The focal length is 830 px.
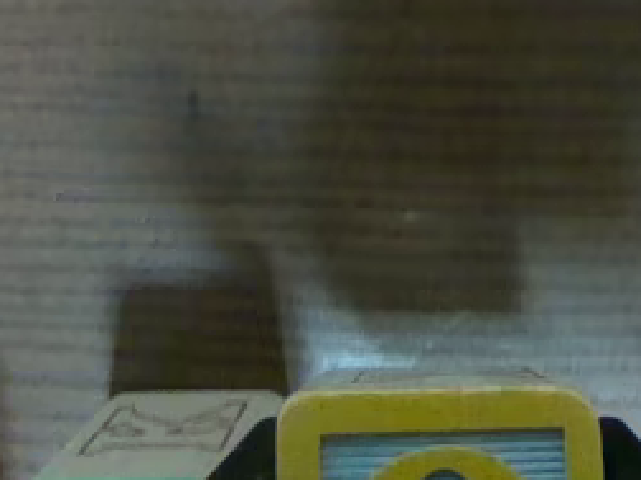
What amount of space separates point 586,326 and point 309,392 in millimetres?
61

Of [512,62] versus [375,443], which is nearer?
[375,443]

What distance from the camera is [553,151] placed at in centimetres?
12.2

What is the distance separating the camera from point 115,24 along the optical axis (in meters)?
0.127

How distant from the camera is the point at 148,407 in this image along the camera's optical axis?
5.19 inches

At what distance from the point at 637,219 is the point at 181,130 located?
0.071m

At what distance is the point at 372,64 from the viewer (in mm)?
123

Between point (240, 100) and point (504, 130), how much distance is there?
0.132 feet

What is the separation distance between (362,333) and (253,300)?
0.059 feet

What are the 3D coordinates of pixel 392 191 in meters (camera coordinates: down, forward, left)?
(-0.008, 0.127, -0.011)

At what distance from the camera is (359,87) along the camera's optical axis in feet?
0.406

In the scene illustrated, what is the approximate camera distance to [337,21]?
0.122 meters

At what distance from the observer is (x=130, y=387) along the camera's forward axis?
0.455 ft

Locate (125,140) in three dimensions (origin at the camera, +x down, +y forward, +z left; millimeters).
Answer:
(-15, 130, 29)

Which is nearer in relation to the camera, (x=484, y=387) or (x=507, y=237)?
(x=484, y=387)

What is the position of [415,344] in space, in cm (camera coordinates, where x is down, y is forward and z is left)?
(1.6, 13.1, -1.5)

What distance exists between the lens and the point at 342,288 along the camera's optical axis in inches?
5.15

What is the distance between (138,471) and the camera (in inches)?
4.41

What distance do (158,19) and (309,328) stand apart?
5.3 cm

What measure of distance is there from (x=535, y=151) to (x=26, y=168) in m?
0.078
